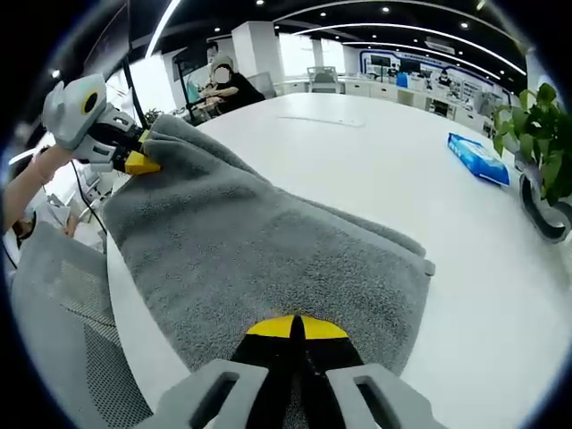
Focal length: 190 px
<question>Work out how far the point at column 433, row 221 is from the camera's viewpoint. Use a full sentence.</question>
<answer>The point at column 433, row 221 sits 16.9 centimetres from the camera.</answer>
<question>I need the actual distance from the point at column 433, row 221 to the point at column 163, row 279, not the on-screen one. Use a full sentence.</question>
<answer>Between the point at column 433, row 221 and the point at column 163, row 279, the distance is 28.7 centimetres.</answer>
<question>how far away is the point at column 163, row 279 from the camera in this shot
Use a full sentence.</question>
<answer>Judging by eye, the point at column 163, row 279 is 14.6 centimetres from the camera.</answer>
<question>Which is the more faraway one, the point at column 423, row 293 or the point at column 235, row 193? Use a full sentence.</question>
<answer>Comparing how far the point at column 423, row 293 and the point at column 235, row 193 are from the camera, the farther is the point at column 235, row 193.</answer>
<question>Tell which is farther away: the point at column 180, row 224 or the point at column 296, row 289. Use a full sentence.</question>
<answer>Of the point at column 180, row 224 and the point at column 296, row 289, the camera is farther from the point at column 180, row 224.</answer>
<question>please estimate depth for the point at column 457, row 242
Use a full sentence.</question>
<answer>The point at column 457, row 242 sits 14.4 centimetres from the camera.</answer>
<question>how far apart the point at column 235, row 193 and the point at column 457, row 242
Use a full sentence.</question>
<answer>A straight line from the point at column 235, row 193 to the point at column 457, row 242 would be 25.2 centimetres long.</answer>
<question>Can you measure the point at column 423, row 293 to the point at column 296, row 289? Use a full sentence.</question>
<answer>The real-world distance between the point at column 423, row 293 and the point at column 296, row 289 is approximately 9.8 centimetres.</answer>
